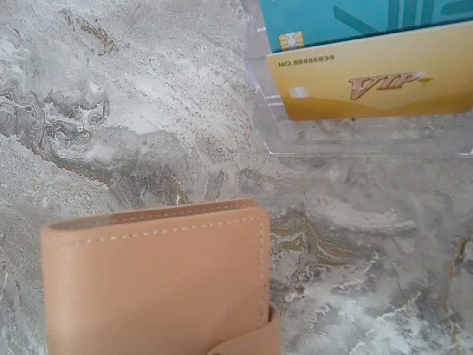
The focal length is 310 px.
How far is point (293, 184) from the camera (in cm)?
18.8
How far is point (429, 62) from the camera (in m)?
0.127
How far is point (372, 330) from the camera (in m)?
0.156
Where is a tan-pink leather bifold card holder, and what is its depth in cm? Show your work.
Location: (156, 279)
Endpoints: (49, 353), (280, 338)
Size in pixels = √((280 − 49)² + (353 − 338)²) = 231 px
Physical size ≈ 7.4 cm
Distance = focal length × physical size ÷ size in pixels = 310 × 7.4 ÷ 231 = 9.9 cm
